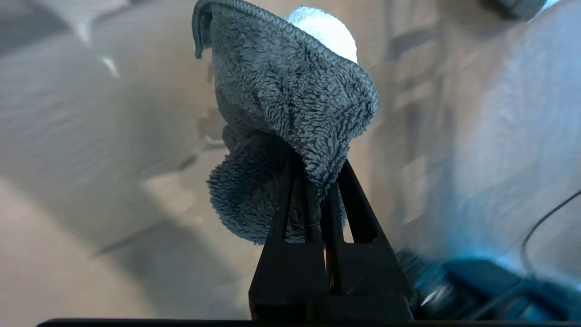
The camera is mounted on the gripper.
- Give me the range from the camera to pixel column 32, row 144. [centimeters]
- Approx. 28.6 cm.
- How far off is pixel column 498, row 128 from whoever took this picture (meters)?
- Approx. 0.532 m.
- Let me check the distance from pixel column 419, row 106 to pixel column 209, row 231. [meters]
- Approx. 0.358 m.
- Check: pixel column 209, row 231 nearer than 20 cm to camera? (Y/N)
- N.
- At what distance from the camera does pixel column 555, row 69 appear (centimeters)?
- Approx. 52.8 cm.
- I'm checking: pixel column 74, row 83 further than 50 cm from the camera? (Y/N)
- N.
